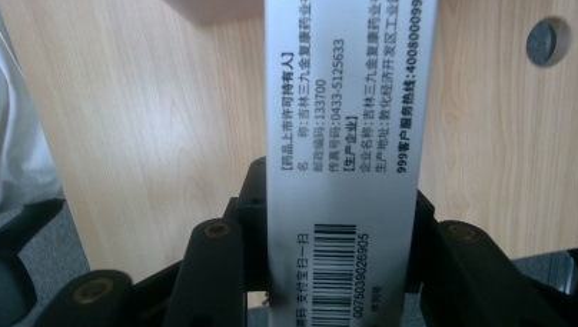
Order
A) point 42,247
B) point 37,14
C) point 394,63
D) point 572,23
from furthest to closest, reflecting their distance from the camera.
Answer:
point 42,247
point 572,23
point 37,14
point 394,63

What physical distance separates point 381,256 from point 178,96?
27.6 centimetres

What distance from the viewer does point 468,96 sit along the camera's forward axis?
1.080 feet

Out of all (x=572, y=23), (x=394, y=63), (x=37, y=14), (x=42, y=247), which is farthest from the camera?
(x=42, y=247)

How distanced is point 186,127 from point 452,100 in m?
0.28

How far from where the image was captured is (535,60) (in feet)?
1.07

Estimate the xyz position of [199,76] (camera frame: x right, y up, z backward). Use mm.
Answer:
(-85, 84, -298)

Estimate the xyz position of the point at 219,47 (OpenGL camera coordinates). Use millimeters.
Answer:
(-65, 109, -294)

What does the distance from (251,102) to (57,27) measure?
0.595ft

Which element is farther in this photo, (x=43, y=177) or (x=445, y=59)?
(x=43, y=177)

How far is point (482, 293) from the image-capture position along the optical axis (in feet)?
0.18

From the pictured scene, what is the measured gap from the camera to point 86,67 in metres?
0.29

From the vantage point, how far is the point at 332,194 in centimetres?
6.9

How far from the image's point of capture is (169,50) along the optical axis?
290 millimetres

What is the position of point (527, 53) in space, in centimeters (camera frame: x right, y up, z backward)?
(25.0, 11.6, -32.4)

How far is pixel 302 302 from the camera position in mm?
77

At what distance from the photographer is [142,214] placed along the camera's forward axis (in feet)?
1.07

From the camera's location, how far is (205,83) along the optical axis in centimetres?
30.1

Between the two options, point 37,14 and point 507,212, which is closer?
point 37,14

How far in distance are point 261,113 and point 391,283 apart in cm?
25.7

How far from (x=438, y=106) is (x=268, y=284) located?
1.031 feet

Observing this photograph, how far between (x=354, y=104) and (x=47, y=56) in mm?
328

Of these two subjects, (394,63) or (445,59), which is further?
(445,59)
